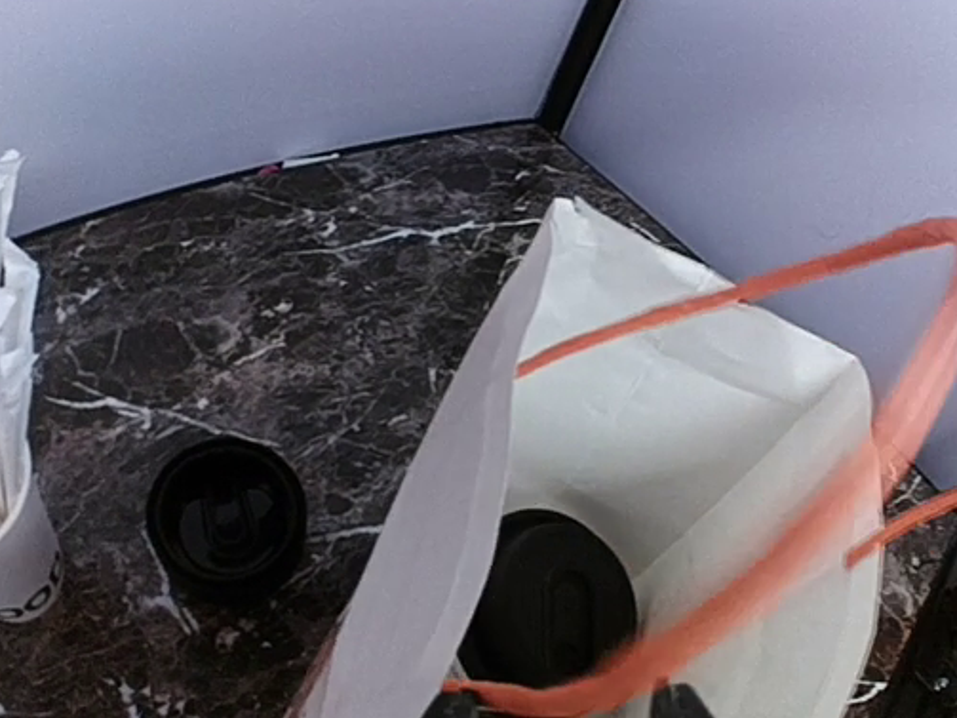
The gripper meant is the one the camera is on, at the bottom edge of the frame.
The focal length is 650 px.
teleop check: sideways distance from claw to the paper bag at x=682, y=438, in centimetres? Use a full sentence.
The left-right offset of the paper bag at x=682, y=438 with respect to the end effector is 4.3 cm right.

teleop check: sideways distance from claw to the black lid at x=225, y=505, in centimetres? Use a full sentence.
The left-right offset of the black lid at x=225, y=505 with respect to the end effector is 18.5 cm left.

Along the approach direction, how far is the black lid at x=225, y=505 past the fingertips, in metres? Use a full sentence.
Along where the gripper points, the separation between its tips and the black lid at x=225, y=505 is 0.207 m.

